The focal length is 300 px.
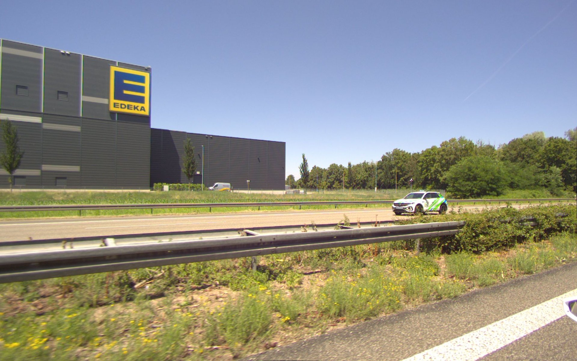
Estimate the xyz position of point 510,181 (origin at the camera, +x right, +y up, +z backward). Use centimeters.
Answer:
(5398, 24, -7259)

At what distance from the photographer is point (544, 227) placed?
994 centimetres

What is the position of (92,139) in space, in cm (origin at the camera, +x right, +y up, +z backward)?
(-4276, 893, -6384)

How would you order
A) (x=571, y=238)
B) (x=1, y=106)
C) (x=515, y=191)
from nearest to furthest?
(x=571, y=238) < (x=1, y=106) < (x=515, y=191)

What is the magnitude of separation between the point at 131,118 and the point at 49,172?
19.0 metres

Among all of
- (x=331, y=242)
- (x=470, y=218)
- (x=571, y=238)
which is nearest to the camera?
(x=331, y=242)

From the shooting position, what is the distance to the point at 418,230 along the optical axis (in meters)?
6.19

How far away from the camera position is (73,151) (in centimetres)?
6209

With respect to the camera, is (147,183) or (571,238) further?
(147,183)

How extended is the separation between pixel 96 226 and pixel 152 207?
1265 centimetres

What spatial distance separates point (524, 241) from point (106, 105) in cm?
7619

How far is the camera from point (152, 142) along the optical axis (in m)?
75.0

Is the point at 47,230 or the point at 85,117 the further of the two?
the point at 85,117

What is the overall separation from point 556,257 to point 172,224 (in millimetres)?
12459

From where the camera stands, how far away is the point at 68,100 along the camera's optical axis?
61.9 m

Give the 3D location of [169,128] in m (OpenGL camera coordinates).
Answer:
(-31.56, 13.56, -77.12)

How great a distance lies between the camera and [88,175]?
208 ft

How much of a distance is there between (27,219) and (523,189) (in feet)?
279

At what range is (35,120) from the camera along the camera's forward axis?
194 feet

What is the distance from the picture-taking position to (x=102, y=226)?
11.6 meters

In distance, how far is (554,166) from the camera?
238 ft

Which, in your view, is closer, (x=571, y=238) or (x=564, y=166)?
(x=571, y=238)

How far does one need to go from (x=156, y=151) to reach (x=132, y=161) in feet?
28.2
